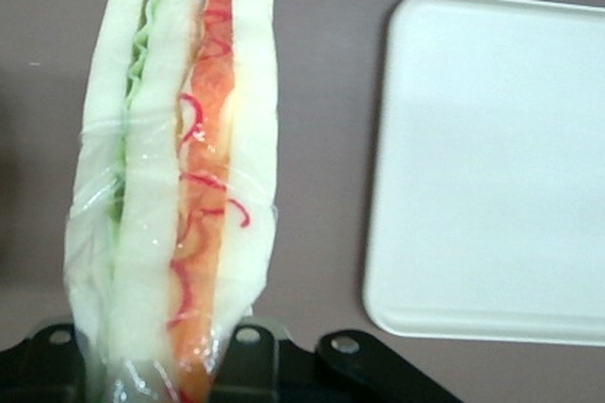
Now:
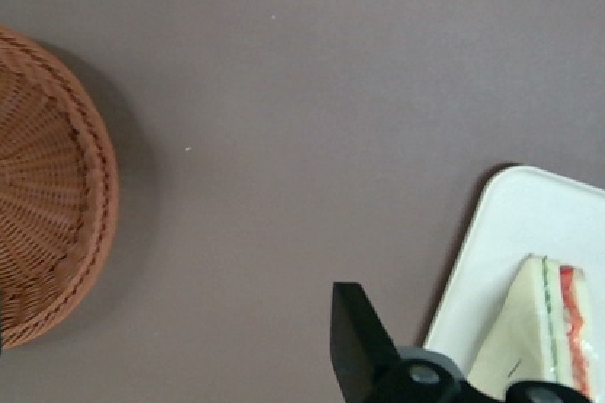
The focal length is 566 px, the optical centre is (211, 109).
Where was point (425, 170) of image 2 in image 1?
[321, 26]
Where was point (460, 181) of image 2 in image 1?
[363, 29]
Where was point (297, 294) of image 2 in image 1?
hidden
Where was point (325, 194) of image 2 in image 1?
hidden
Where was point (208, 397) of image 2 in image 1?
hidden
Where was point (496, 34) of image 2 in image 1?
out of view
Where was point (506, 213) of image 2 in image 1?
[422, 53]
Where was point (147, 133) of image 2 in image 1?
out of view
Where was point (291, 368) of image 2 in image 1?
hidden
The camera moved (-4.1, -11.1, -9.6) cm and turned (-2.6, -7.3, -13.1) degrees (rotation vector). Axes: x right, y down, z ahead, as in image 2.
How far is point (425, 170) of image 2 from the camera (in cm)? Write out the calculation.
In image 1: (321, 26)
Lens distortion: small
With the camera's turn undone = (321, 26) rotated by (2.6, 7.3, 13.1) degrees = (419, 33)
Disparity in y = 33 - 170 = -137 px
Pixels from centre = 33 - 109 = -76 px
Depth = (focal length * move down - pixels from centre * move ahead) / disparity = (566 * (-11.1) - (-76) * (-9.6)) / (-137) = (-6282.6 - 729.6) / (-137) = -7012.2 / (-137) = 51.2 cm
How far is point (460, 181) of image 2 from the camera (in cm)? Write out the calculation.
In image 1: (363, 29)
Lens distortion: small
With the camera's turn undone = (363, 29) rotated by (2.6, 7.3, 13.1) degrees = (462, 46)
Disparity in y = 46 - 181 = -135 px
Pixels from centre = 46 - 109 = -63 px
Depth = (focal length * move down - pixels from centre * move ahead) / disparity = (566 * (-11.1) - (-63) * (-9.6)) / (-135) = (-6282.6 - 604.8) / (-135) = -6887.4 / (-135) = 51.0 cm
